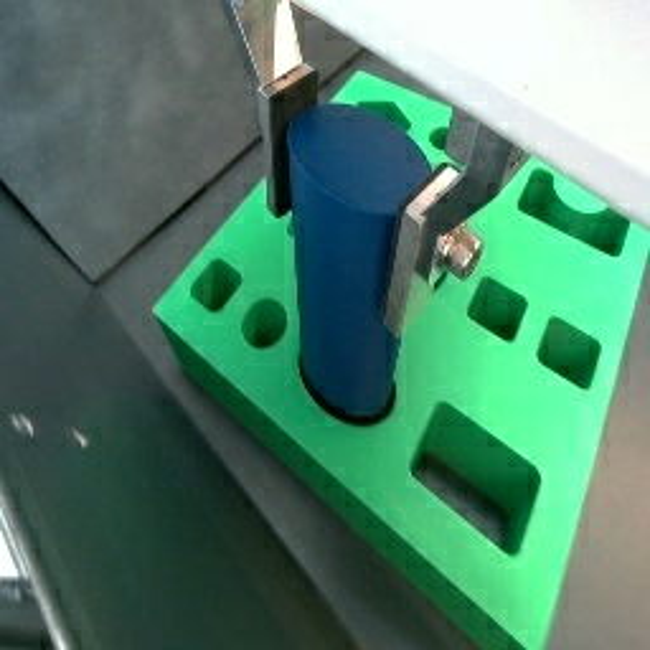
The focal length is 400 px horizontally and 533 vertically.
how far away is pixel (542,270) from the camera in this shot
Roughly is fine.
0.23 m.
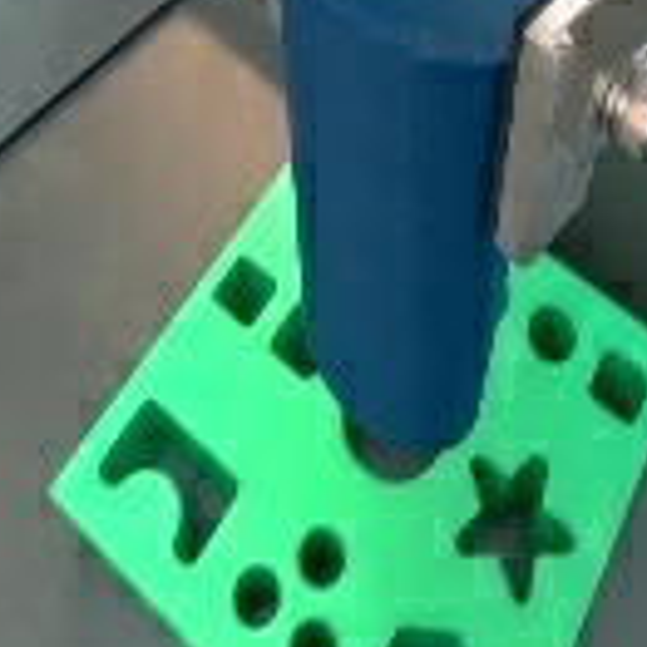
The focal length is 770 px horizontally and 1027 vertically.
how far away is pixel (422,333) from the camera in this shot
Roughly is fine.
0.16 m.
